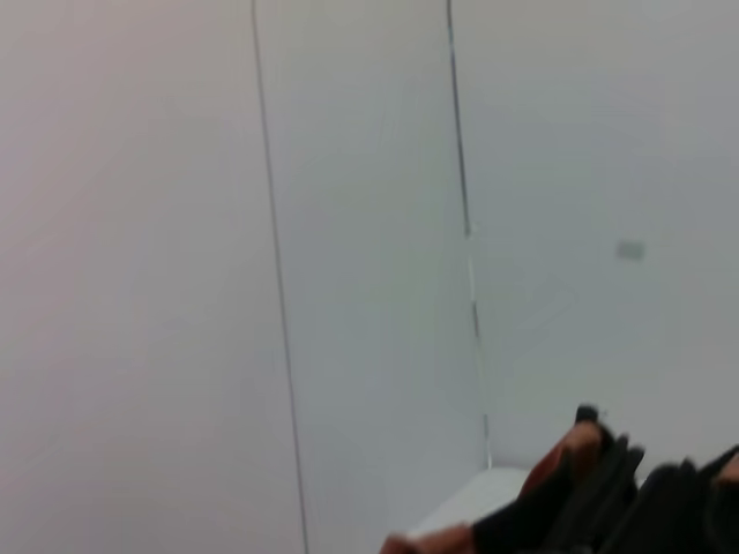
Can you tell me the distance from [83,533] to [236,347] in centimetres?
16.3

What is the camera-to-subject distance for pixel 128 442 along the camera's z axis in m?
0.430

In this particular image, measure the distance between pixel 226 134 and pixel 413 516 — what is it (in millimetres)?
451

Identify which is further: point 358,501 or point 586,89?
point 586,89

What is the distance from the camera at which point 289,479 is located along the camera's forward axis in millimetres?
565

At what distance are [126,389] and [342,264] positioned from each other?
267 mm

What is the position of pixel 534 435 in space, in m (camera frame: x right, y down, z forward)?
(0.221, 0.200, 0.905)

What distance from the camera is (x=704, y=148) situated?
0.779 metres

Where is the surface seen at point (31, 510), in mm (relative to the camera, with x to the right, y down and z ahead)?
(-173, 122, 374)

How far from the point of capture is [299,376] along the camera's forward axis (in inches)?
23.07

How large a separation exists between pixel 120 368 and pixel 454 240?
1.742 feet

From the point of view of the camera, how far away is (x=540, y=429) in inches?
35.47

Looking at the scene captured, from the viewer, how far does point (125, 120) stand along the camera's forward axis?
1.447 ft

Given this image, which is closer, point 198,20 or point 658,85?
point 198,20

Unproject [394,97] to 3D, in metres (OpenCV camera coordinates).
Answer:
(0.035, -0.196, 0.754)

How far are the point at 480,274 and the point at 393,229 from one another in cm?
22.3

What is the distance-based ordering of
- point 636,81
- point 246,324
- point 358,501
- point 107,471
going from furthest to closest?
point 636,81 > point 358,501 > point 246,324 > point 107,471

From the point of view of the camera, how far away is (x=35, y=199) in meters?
0.386

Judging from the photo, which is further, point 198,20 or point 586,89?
point 586,89

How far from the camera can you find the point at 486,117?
0.892 meters

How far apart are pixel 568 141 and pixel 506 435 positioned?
1.255 feet

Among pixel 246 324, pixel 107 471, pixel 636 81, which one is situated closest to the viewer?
pixel 107 471

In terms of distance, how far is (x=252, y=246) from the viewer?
540mm
